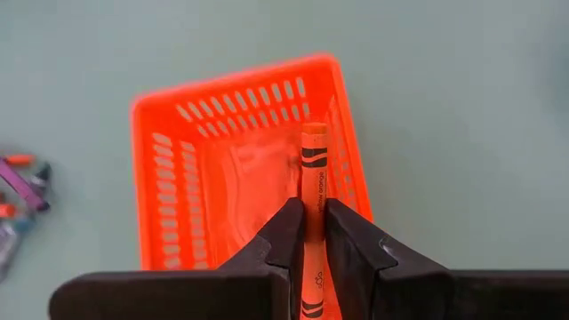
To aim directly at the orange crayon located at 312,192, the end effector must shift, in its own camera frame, up.
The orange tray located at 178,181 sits 17.5 centimetres from the camera.
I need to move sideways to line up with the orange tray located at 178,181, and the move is 7.7 centimetres left.
